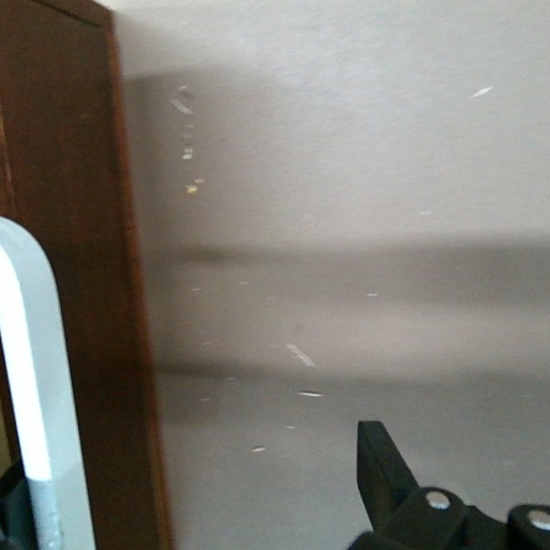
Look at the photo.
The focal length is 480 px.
[request] the handle at 21,366 less than 0.05 meters from the end effector fingertips
(yes/no)
[reply] no
